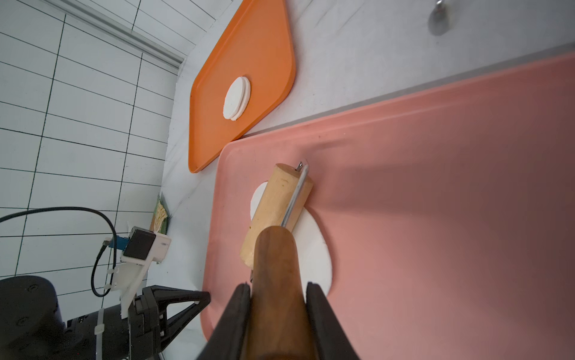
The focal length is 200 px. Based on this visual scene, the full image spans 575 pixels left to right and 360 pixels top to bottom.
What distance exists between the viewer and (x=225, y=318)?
0.062m

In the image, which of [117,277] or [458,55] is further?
[117,277]

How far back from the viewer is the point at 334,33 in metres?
0.193

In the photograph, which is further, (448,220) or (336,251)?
(336,251)

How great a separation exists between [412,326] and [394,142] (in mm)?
110

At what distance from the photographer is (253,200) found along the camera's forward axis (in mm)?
246

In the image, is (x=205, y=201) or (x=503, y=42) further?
(x=205, y=201)

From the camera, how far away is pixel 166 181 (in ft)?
1.778

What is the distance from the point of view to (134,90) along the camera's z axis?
608mm

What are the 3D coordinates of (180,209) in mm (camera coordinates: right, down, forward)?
(-222, 58, 441)

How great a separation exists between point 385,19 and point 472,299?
0.607 feet

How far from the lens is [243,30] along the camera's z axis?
1.076ft

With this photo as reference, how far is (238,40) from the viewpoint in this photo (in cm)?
33.6

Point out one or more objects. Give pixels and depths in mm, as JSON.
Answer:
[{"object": "white dough", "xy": [314, 249], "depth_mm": 177}, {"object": "orange tray", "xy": [267, 47], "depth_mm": 270}, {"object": "pink tray", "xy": [435, 187], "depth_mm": 123}, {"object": "wooden roller", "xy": [276, 209], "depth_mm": 171}]

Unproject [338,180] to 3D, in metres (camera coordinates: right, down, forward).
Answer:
(0.048, -0.001, 0.170)

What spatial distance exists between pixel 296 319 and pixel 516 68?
0.155m

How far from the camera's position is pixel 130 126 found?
60.1 centimetres

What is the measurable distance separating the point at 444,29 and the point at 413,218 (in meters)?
0.115
